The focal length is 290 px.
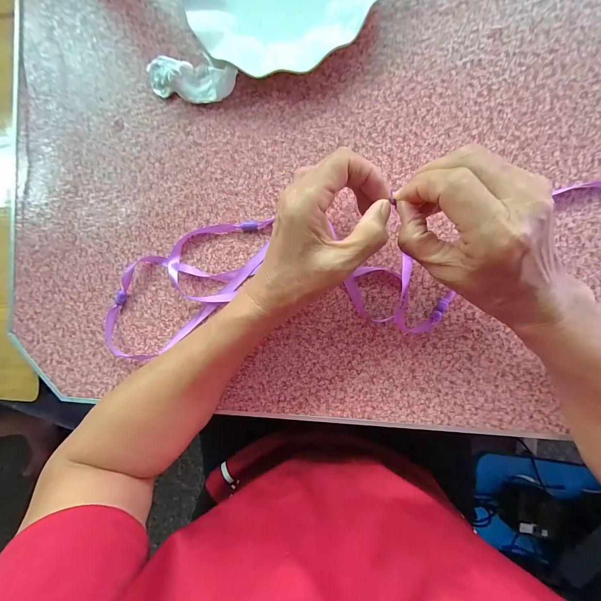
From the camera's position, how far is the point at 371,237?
7.58 inches

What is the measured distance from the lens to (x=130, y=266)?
0.305 meters

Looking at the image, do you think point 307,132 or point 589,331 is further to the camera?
point 307,132

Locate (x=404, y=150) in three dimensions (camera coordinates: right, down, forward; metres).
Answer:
(0.098, -0.142, 0.277)

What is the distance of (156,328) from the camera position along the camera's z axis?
1.003 ft

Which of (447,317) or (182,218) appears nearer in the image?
(447,317)

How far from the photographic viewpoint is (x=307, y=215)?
0.625 feet

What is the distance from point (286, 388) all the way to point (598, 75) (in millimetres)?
397

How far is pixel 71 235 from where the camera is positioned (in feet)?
1.020

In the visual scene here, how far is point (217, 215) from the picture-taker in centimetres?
29.8

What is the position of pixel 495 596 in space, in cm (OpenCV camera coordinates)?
(11.6, 17.7, 17.5)

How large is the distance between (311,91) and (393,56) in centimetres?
8.3

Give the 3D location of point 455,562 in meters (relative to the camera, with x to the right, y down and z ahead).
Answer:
(0.106, 0.178, 0.199)

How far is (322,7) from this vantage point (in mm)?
273

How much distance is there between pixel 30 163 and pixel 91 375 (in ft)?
0.778

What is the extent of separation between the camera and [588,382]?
19.8 cm

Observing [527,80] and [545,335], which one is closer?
[545,335]

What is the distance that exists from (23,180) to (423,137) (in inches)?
16.36

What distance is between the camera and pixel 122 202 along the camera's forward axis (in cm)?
30.8

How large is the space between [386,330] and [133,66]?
1.234ft

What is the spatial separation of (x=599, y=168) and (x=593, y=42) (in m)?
0.111
